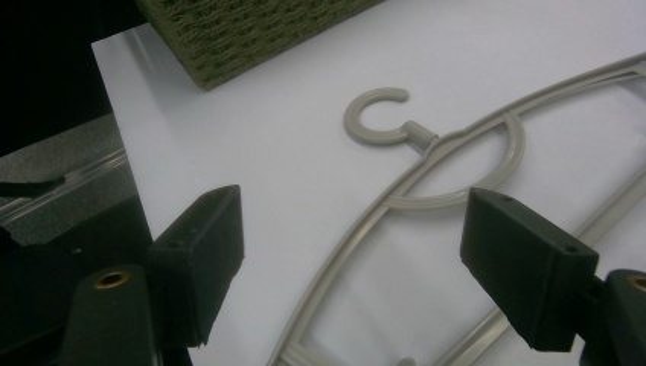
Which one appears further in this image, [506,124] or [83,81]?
[83,81]

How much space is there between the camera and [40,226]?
1.132m

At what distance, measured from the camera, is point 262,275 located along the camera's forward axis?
0.203 meters

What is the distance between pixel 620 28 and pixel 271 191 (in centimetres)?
33.1

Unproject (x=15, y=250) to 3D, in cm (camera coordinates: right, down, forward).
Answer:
(-27.6, 6.1, 29.7)

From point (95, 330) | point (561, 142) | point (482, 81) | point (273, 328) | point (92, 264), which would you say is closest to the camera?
point (95, 330)

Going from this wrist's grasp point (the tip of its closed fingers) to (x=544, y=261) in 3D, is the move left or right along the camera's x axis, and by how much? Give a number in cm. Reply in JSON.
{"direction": "right", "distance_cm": 3.8}

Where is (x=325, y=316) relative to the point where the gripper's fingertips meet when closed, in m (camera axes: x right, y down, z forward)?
(-0.007, 0.067, 0.070)

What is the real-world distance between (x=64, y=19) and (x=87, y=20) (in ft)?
0.189

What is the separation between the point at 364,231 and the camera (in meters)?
0.201

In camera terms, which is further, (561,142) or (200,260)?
(561,142)

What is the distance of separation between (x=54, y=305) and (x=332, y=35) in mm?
346

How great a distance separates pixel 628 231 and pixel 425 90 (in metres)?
0.164

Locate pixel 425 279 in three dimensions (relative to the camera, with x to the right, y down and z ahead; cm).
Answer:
(5.8, 5.4, 18.5)

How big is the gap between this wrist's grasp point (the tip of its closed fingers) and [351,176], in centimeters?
12.6

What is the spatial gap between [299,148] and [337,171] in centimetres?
4.0

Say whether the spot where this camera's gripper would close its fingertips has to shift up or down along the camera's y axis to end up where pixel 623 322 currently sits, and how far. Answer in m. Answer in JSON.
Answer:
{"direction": "down", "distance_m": 0.017}

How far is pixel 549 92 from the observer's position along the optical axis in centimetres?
24.6

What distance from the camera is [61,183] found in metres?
1.236

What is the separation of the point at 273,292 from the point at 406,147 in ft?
0.451

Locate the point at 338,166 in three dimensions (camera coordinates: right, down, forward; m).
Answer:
(0.012, -0.012, 0.244)

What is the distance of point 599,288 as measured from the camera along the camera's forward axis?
0.217ft

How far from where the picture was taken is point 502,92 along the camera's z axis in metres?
0.263

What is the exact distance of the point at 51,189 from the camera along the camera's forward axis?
48.18 inches

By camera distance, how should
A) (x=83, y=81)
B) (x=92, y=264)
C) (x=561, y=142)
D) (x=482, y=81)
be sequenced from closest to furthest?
(x=561, y=142) → (x=482, y=81) → (x=92, y=264) → (x=83, y=81)

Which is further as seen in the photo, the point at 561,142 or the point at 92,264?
the point at 92,264

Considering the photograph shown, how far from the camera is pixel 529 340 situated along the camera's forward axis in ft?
0.237
